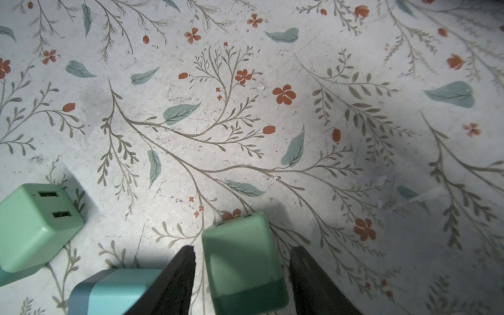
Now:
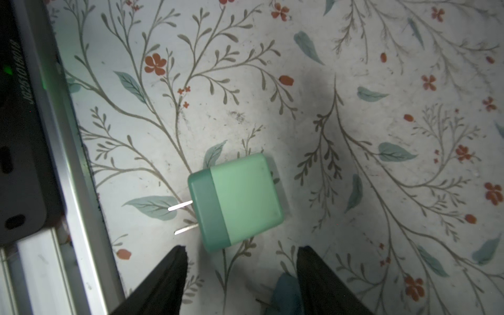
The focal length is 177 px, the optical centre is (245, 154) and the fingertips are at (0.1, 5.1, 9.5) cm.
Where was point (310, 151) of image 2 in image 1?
[104, 153]
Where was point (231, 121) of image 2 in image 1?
[33, 166]
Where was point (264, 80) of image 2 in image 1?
[51, 118]
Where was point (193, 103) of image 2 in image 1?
out of view
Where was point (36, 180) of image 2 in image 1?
out of view
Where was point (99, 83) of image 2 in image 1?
out of view
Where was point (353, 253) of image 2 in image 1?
[167, 219]
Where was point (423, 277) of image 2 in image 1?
[239, 205]
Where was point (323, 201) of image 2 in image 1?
[127, 189]
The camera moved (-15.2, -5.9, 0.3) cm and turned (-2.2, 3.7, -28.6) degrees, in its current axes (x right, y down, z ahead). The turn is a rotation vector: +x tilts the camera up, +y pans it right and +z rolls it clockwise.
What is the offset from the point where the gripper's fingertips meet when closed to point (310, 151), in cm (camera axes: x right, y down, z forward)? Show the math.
Match in image 1: (104, 153)
Lens distortion: small
With the camera's turn undone = (104, 153) rotated by (2.2, -3.7, 28.6) degrees = (104, 72)
Shift in x = 104 - 310 = -206 px
Pixels from centre = 104 - 245 = -141 px
Depth = (focal length · move right - pixels from centre · move ahead) / shift = (177 · (-15.2) - (-141) · 0.3) / (-206) = (-2690.4 - (-42.3)) / (-206) = -2648.1 / (-206) = 12.9 cm
Right of the camera = (x - centre x) · depth / focal length = (310 - 245) · 12.9 / 177 = 4.7 cm
Down from the camera = (y - centre y) · depth / focal length = (151 - 154) · 12.9 / 177 = -0.2 cm
From the fingertips = (right, down, depth) - fingertips = (4.7, -0.2, 12.9) - (0.1, 5.1, 9.5) = (4.6, -5.3, 3.4) cm
Would closing now pinch that exact spot? no
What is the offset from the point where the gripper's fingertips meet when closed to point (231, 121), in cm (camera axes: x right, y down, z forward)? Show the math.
Match in image 1: (33, 166)
Lens distortion: small
With the camera's turn undone = (33, 166) rotated by (2.2, -3.7, 28.6) degrees = (25, 45)
Shift in x = 25 - 231 = -206 px
Pixels from centre = 25 - 245 = -220 px
Depth = (focal length · move right - pixels from centre · move ahead) / shift = (177 · (-15.2) - (-220) · 0.3) / (-206) = (-2690.4 - (-66)) / (-206) = -2624.4 / (-206) = 12.7 cm
Right of the camera ≈ -0.9 cm
Down from the camera ≈ -2.2 cm
From the fingertips = (right, down, depth) - fingertips = (-0.9, -2.2, 12.7) - (0.1, 5.1, 9.5) = (-1.0, -7.3, 3.2) cm
Would closing now pinch that exact spot? no
